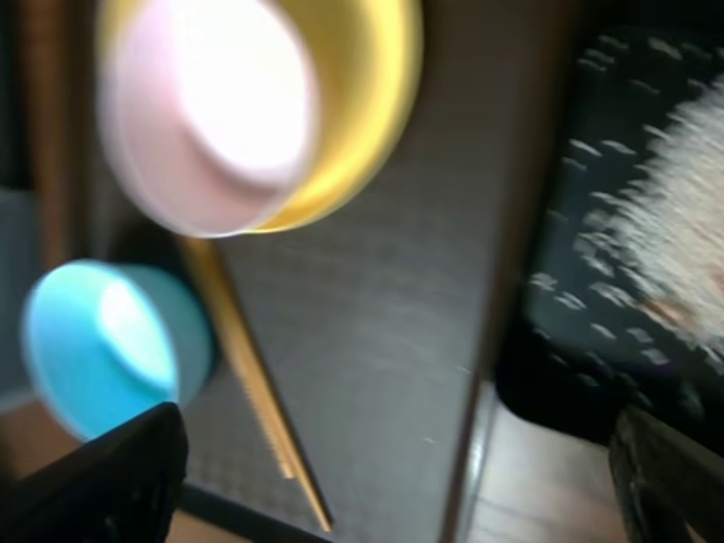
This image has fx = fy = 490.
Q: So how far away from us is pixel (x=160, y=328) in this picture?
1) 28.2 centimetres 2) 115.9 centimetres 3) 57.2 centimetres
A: 1)
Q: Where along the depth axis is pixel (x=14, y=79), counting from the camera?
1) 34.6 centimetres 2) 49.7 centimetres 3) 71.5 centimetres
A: 1)
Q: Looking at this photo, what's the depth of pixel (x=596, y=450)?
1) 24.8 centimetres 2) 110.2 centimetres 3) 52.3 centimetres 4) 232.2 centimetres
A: 1)
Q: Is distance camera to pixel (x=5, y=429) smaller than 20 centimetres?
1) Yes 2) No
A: 2)
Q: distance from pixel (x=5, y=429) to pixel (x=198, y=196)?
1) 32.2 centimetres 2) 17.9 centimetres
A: 1)
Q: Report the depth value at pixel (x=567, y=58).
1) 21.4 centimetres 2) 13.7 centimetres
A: 1)
